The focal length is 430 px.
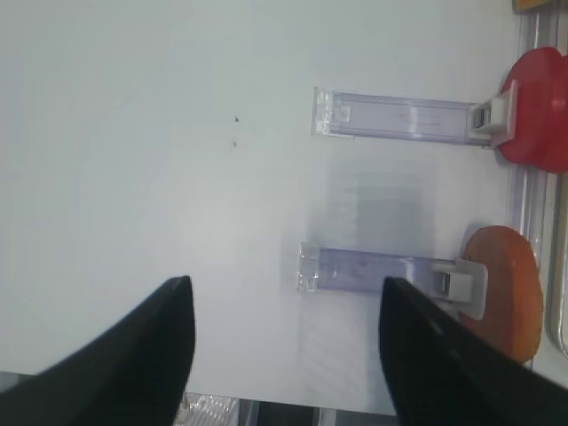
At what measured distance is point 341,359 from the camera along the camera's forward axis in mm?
355

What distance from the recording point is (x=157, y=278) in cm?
36.1

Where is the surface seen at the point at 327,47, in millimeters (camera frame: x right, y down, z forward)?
(36, -121, 361)

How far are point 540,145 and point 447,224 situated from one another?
9.3cm

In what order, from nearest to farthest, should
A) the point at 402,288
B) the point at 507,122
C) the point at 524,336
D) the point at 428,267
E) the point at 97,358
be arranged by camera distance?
1. the point at 97,358
2. the point at 402,288
3. the point at 524,336
4. the point at 507,122
5. the point at 428,267

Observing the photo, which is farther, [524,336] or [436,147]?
[436,147]

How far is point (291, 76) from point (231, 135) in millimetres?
70

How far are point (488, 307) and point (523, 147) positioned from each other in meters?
0.11

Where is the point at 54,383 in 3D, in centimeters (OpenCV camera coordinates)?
(-3.6, 3.0, 6.9)

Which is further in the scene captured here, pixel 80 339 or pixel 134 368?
pixel 80 339

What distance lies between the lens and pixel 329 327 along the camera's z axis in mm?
356

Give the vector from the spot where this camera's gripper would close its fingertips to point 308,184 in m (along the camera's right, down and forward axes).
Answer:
(0.018, -0.036, 0.238)

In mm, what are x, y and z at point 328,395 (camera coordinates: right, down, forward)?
(36, 164, 354)

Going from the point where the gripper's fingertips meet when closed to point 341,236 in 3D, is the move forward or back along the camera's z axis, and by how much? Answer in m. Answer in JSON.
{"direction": "forward", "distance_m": 0.236}

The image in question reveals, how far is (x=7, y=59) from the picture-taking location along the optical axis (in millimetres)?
369

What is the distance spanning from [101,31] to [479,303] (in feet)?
1.19

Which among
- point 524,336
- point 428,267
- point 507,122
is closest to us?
point 524,336

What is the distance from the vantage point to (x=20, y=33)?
1.211 feet

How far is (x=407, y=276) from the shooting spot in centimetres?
35.4

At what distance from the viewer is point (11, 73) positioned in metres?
0.37

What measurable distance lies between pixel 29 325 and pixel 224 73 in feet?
0.87

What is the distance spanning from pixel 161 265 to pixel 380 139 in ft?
0.68

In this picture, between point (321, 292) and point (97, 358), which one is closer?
point (97, 358)

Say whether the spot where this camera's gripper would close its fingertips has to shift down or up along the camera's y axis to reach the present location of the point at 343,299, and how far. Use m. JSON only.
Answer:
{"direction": "down", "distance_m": 0.059}

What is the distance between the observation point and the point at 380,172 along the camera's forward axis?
1.174ft

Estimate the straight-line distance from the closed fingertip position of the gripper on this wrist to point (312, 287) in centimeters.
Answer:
24.2

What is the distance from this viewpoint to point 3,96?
36.8 cm
